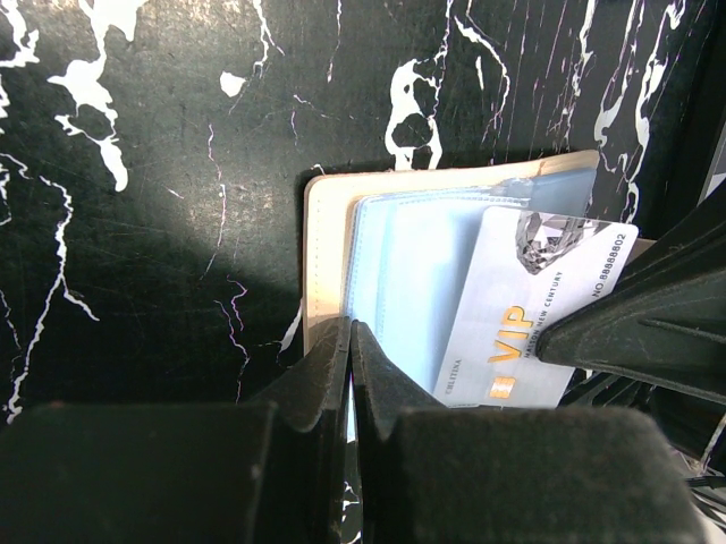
Q: Compare the point at (424, 324) with the point at (219, 109): which one is closer to the camera?
A: The point at (219, 109)
Q: What's the z-distance of the point at (145, 381) from the camera?
A: 11.8 centimetres
Q: what depth is the point at (348, 64) at
A: 12.3 centimetres
Q: What is the direct line distance between the point at (348, 64) and the point at (604, 433)?
A: 11.6 centimetres
Q: Along the viewing direction, how far away is the point at (320, 23)?
A: 11.4 centimetres
